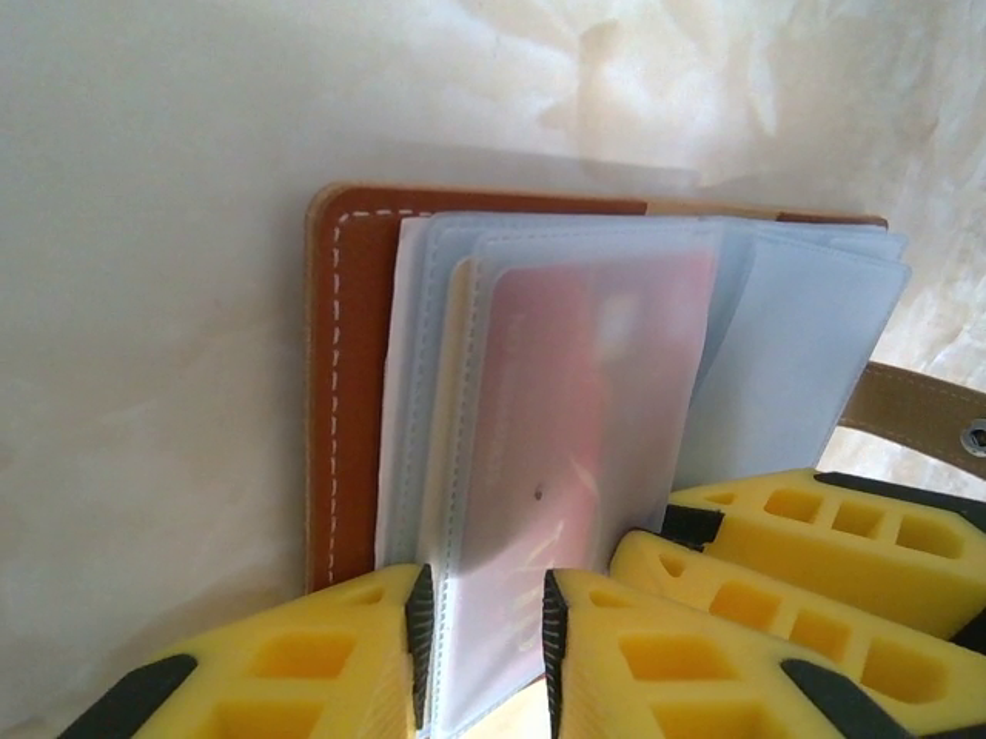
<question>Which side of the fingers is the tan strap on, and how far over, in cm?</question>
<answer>right by 11.5 cm</answer>
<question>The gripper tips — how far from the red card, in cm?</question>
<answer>about 3.7 cm</answer>
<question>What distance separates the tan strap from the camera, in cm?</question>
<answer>about 15.7 cm</answer>
